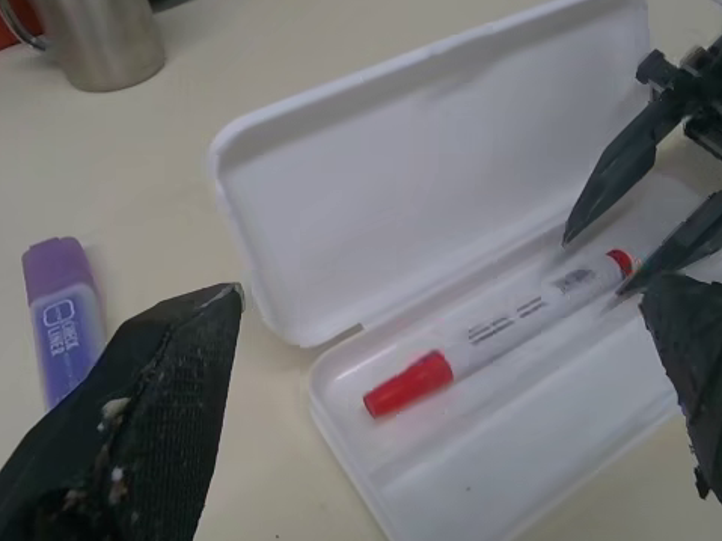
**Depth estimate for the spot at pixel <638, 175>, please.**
Close to 0.246 m.

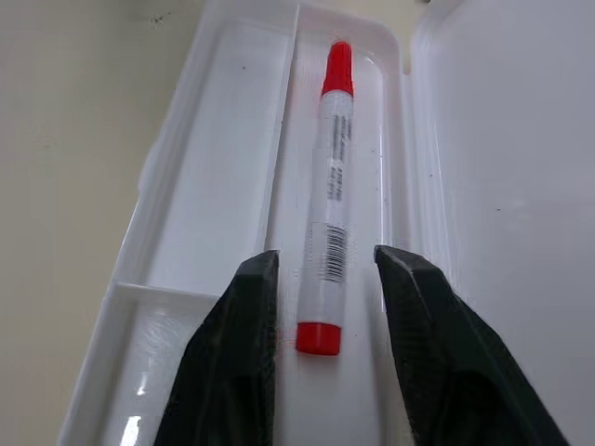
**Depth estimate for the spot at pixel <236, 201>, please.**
Close to 0.133 m.

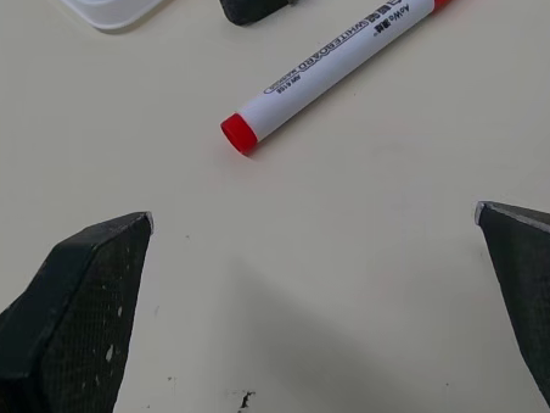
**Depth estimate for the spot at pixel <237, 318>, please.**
Close to 0.145 m.

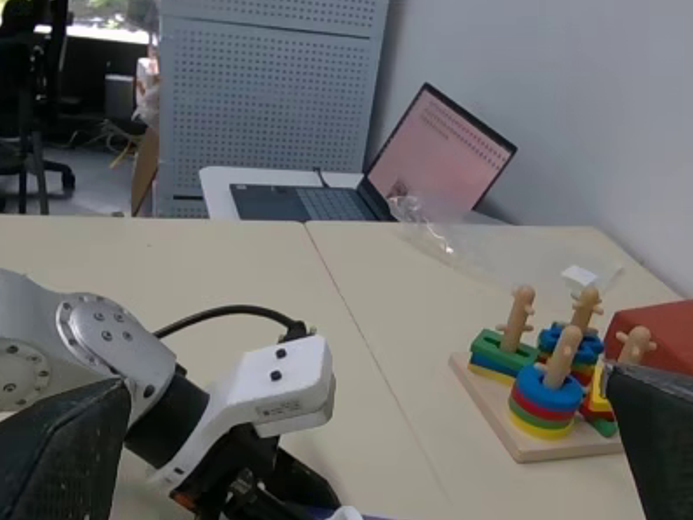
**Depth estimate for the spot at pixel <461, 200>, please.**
Close to 1.031 m.

